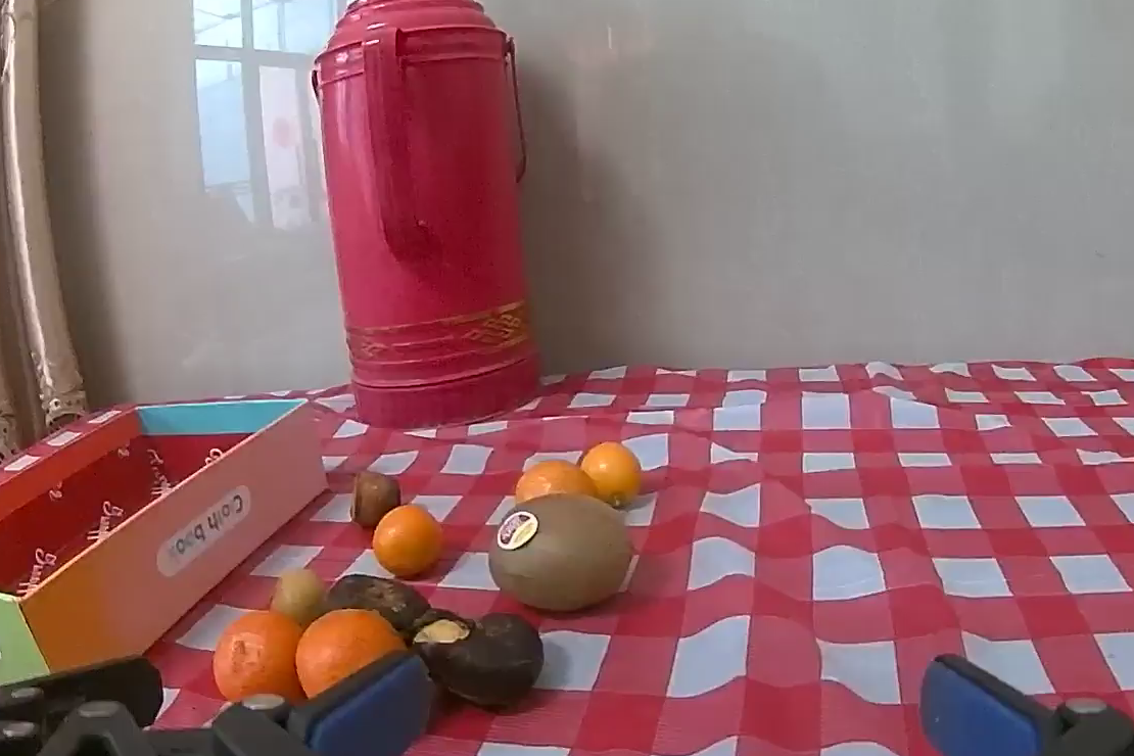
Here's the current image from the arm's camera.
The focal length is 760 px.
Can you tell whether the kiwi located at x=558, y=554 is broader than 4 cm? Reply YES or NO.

YES.

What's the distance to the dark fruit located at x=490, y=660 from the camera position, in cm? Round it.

About 23 cm from the camera.

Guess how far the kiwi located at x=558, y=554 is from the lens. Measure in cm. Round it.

28 cm from the camera.

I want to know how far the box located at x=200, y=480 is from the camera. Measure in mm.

About 311 mm from the camera.

